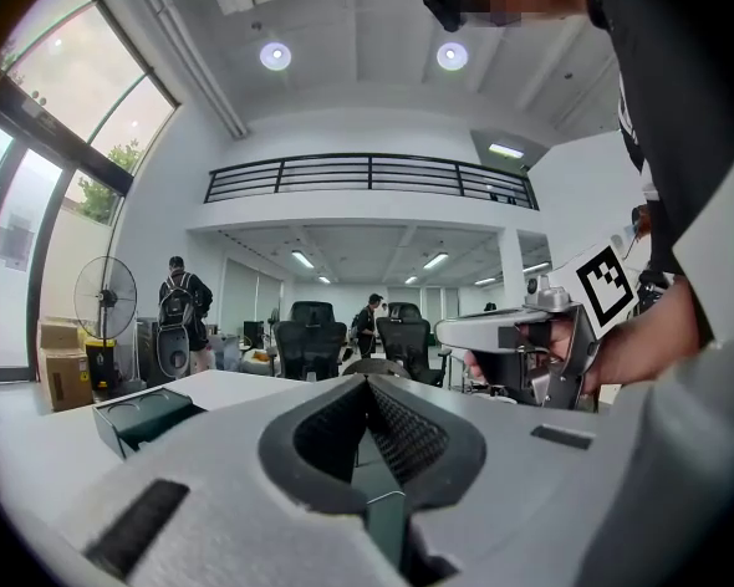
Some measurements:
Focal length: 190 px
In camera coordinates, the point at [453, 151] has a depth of 297.6 cm.
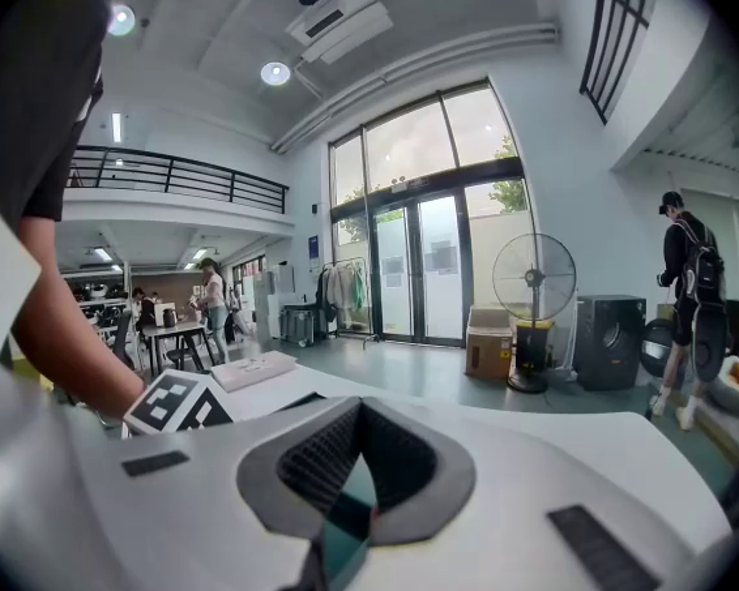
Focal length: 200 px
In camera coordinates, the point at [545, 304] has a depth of 173.6 cm.
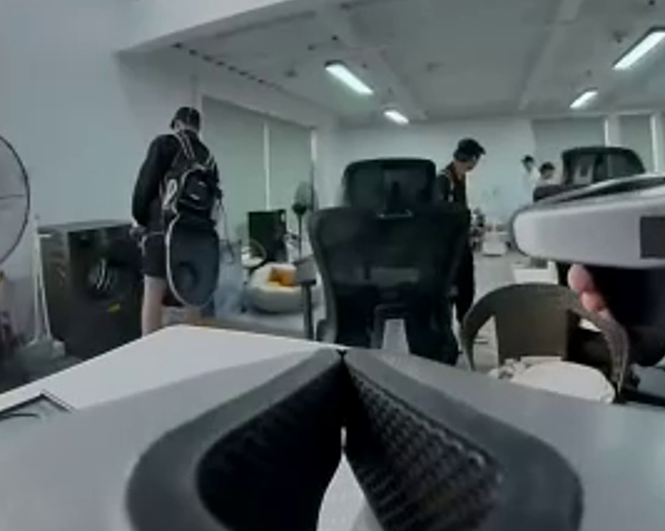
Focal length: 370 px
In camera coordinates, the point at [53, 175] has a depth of 262.4 cm.
